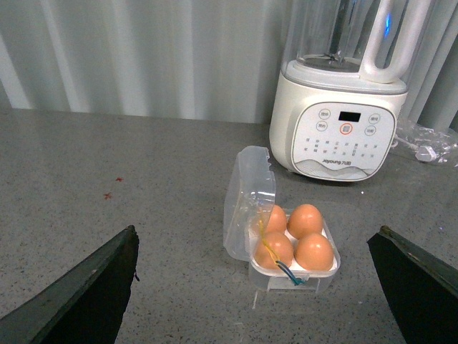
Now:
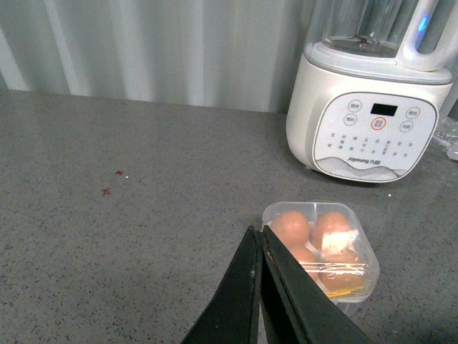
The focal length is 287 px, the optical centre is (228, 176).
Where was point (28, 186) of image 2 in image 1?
[37, 193]
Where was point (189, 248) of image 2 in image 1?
[183, 241]
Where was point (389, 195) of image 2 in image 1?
[362, 192]
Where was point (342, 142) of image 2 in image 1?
[316, 146]
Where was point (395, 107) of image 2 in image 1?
[359, 114]
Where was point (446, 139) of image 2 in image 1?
[414, 143]
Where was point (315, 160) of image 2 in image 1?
[295, 163]
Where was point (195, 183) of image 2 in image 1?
[187, 186]
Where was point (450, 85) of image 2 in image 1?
[405, 94]
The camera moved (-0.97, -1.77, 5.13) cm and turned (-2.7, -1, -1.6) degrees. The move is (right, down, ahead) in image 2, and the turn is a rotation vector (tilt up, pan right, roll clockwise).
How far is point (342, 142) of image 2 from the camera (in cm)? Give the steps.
Same point in image 1: (316, 146)
Lens distortion: small
Corrected for the turn = (316, 146) rotated by (2.7, 1, 1.6) degrees = (323, 135)
Disparity in x = 323 − 342 = -19 px
Pixels from centre = 323 − 228 = 95 px
Depth = (focal length × move right − pixels from centre × move ahead) / disparity = (287 × (-0.97) − 95 × 5.13) / (-19) = (-278.39 − 487.35) / (-19) = -765.74 / (-19) = 40.3 cm
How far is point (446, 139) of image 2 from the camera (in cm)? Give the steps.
Same point in image 1: (414, 143)
Lens distortion: small
Corrected for the turn = (414, 143) rotated by (2.7, 1, 1.6) degrees = (423, 134)
Disparity in x = 423 − 446 = -23 px
Pixels from centre = 423 − 228 = 195 px
Depth = (focal length × move right − pixels from centre × move ahead) / disparity = (287 × (-0.97) − 195 × 5.13) / (-23) = (-278.39 − 1000.35) / (-23) = -1278.74 / (-23) = 55.6 cm
